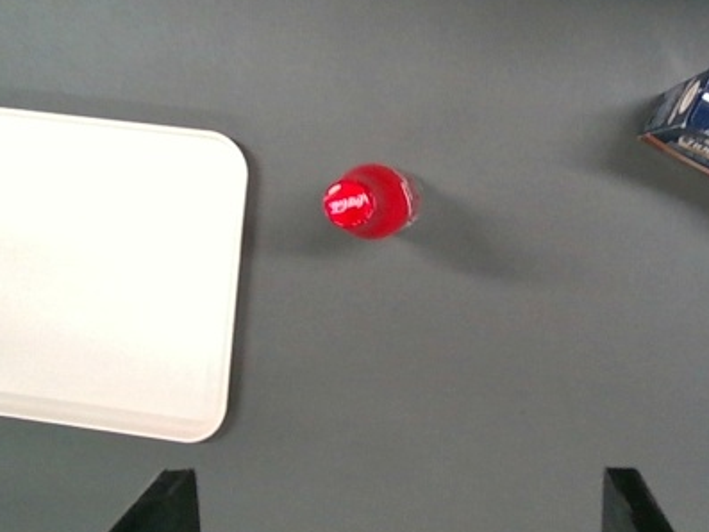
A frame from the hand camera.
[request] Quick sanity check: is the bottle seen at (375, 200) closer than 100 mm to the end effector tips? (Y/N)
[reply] N
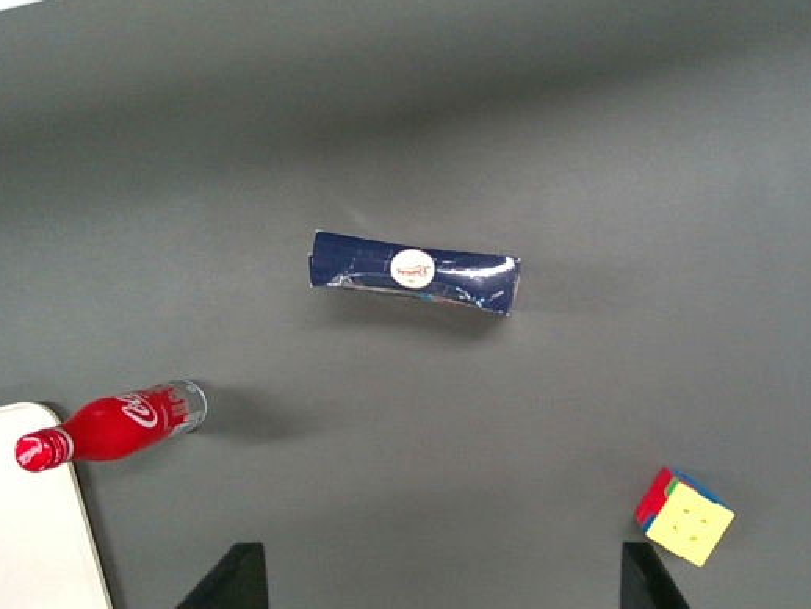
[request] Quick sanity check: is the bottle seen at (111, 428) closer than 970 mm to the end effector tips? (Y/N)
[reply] Y
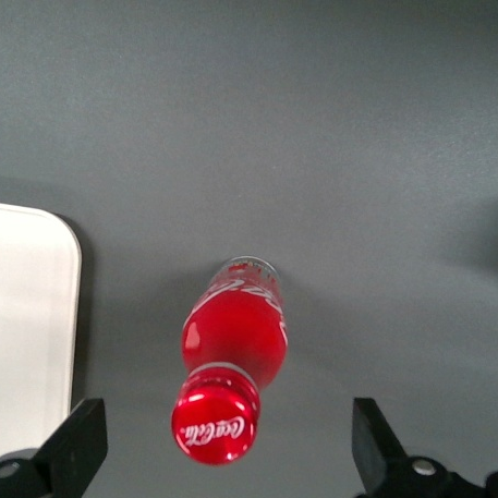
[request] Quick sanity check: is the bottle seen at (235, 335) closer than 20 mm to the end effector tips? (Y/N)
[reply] N
